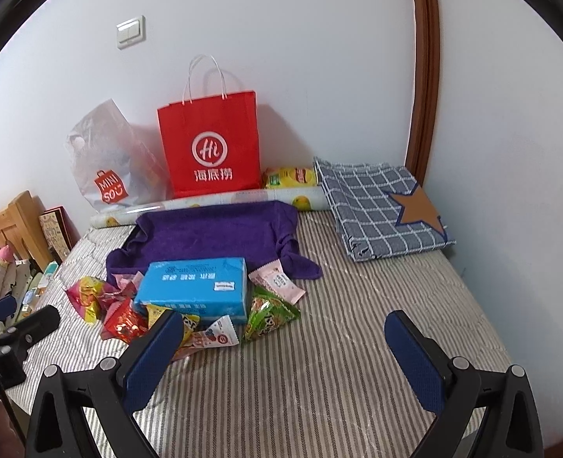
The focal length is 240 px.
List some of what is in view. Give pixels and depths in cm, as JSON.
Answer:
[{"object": "yellow pack", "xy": [293, 177], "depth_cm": 63.1}, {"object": "blue box", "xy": [195, 288], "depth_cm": 29.1}, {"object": "green packet", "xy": [269, 318], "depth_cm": 28.6}, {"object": "checked blue cloth", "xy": [378, 210], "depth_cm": 49.7}, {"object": "rolled printed mat", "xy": [211, 203], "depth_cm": 53.6}, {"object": "pink sachet", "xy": [279, 283], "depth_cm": 35.0}]

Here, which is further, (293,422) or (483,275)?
(483,275)

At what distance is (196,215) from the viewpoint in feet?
1.732

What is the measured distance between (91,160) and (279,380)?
2.019 feet

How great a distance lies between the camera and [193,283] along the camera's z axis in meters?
0.299

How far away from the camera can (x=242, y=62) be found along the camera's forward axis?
1.635 ft

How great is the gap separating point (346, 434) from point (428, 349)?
208mm

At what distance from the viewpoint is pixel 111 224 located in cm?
52.4

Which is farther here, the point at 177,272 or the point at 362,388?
the point at 177,272

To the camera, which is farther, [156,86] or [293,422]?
[156,86]

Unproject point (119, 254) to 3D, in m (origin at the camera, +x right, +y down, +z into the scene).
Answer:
(-0.316, 0.044, 0.389)

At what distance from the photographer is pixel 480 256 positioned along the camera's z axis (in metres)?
0.414

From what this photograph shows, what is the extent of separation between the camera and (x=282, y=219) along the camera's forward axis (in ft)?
1.586

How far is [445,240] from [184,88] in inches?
28.65

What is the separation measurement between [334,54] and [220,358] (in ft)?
2.284

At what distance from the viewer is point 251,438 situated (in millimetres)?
181

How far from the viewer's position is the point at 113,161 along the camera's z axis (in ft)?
1.505

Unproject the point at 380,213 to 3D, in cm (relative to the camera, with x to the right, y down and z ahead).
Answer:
(21.3, -3.4, 48.9)
